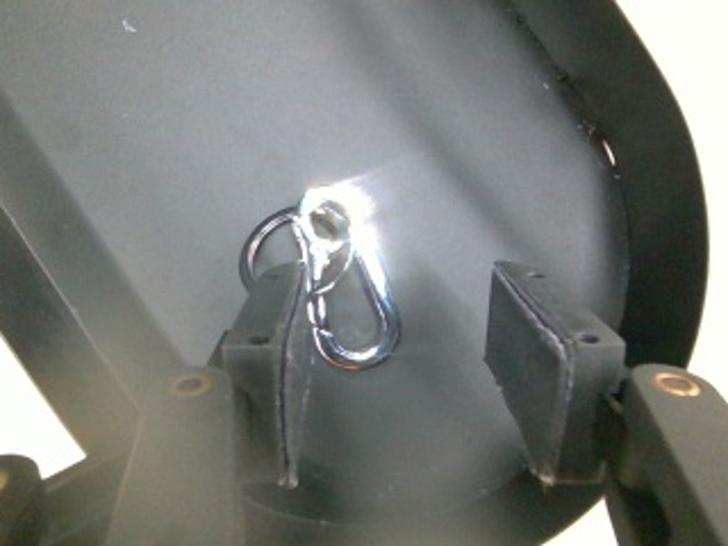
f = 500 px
the shiny metal carabiner at (349, 305) depth estimate (m) = 0.137
point (437, 367) distance from lens (m) = 0.138
distant one of point (517, 308), point (278, 214) = point (278, 214)
point (726, 244) depth value (m) = 0.149
distance the shiny metal carabiner at (349, 305) to point (169, 37) (m) = 0.091
measured depth of point (169, 37) (m) = 0.137
